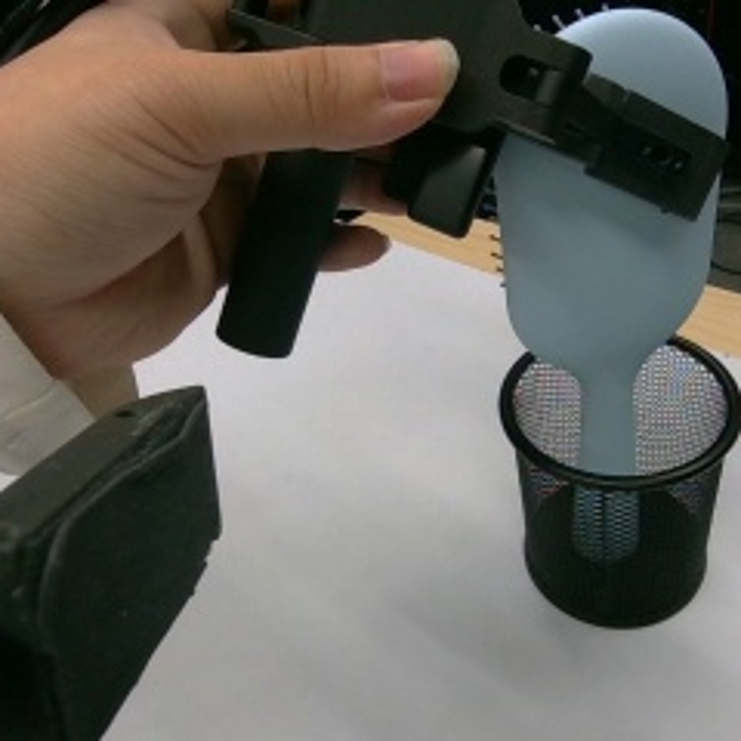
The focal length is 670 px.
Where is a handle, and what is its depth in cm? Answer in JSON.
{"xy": [304, 177], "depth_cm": 19.0}
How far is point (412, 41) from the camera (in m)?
0.14
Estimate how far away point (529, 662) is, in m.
0.28
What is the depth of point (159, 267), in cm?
17.8
